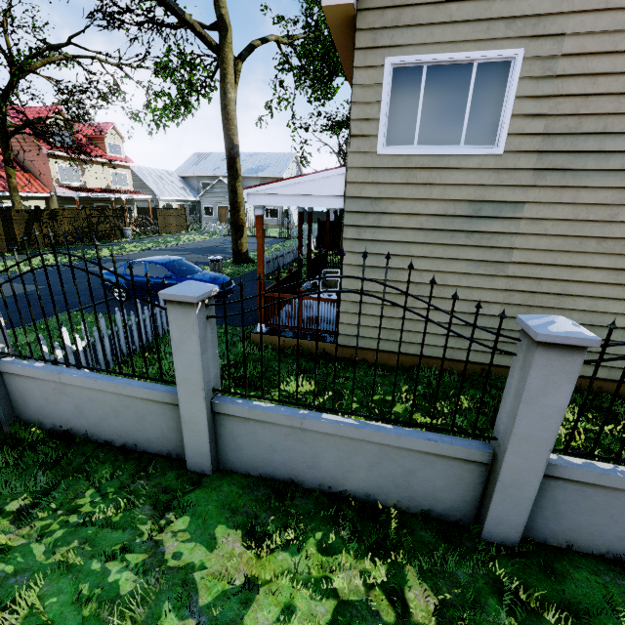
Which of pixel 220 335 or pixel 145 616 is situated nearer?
pixel 145 616

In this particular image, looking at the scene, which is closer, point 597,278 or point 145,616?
point 145,616

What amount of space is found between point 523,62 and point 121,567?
800 centimetres

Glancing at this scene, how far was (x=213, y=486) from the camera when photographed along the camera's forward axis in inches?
146

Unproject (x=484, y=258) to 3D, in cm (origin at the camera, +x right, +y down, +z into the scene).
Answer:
(308, -97, 559)

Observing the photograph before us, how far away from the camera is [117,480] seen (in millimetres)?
3773

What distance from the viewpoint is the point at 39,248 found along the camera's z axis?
3592 mm

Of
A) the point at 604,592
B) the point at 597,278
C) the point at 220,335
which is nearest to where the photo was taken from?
the point at 604,592

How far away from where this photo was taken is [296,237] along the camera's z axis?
32.8 m

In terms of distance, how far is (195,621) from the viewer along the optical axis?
251 centimetres

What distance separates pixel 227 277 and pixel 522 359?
9.59m

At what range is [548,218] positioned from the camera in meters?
5.17

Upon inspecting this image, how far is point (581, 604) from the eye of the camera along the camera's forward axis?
2.69 m

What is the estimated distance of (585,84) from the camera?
4.56 m

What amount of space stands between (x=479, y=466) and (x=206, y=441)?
2.97 metres

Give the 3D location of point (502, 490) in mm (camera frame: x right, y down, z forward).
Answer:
(1816, 1704, 2988)

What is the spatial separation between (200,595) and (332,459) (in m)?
1.64

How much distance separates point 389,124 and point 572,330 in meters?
4.50

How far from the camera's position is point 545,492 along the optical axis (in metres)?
3.03

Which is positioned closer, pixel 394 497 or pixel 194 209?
pixel 394 497

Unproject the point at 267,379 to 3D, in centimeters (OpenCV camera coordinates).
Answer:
(-87, 129, 602)

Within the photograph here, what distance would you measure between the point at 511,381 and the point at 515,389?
0.36 ft

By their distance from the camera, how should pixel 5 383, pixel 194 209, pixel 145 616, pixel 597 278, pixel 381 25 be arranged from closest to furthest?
pixel 145 616 → pixel 5 383 → pixel 381 25 → pixel 597 278 → pixel 194 209
